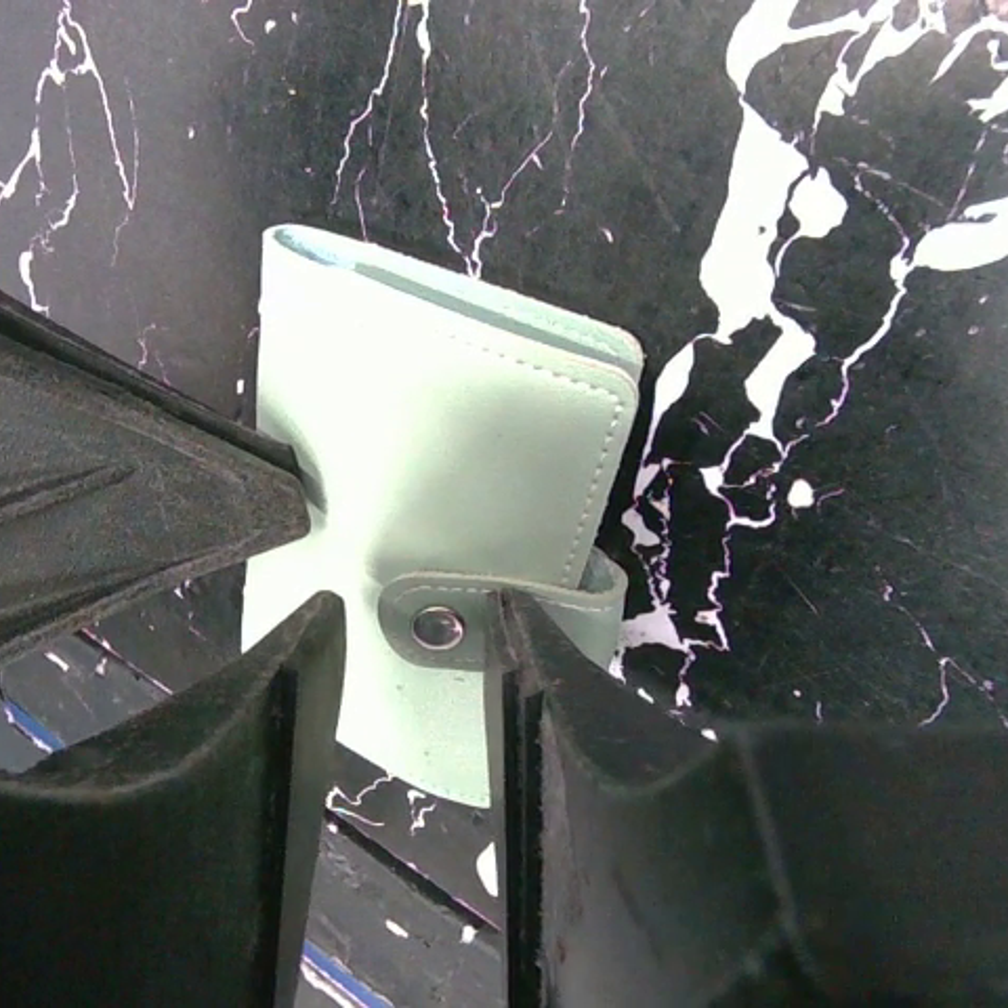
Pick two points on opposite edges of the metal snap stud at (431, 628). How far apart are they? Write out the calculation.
True size: about 1.0 cm
Edge pixels: (412, 628), (465, 628)
Apparent size = 465 - 412 = 53 px
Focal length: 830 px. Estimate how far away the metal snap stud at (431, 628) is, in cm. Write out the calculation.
Depth = focal length * true size / apparent size = 830 * 1.0 / 53 = 15.7 cm
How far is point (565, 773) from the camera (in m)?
0.065
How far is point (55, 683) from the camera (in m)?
0.301
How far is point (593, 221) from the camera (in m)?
0.131
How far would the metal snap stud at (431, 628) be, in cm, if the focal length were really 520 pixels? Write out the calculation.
Depth = focal length * true size / apparent size = 520 * 1.0 / 53 = 9.8 cm
